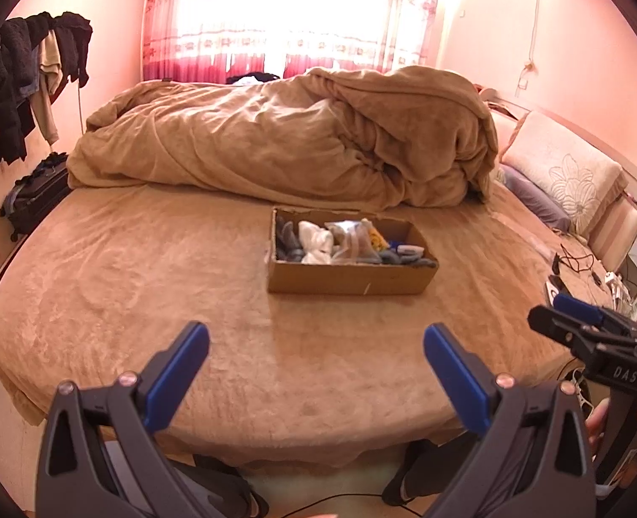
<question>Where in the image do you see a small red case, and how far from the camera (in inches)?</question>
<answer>This image doesn't seem to have a small red case in it.</answer>
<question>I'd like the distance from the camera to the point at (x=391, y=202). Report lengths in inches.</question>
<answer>Roughly 23.5 in from the viewpoint.</answer>
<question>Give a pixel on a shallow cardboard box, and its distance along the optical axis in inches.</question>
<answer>(x=350, y=278), 13.9 in</answer>
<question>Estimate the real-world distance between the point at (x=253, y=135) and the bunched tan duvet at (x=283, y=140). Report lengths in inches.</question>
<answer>About 2.7 in.</answer>
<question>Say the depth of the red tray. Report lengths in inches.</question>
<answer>I can't see the red tray here.</answer>
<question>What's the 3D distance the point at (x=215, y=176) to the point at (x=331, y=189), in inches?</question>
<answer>My estimate is 10.1 in.</answer>
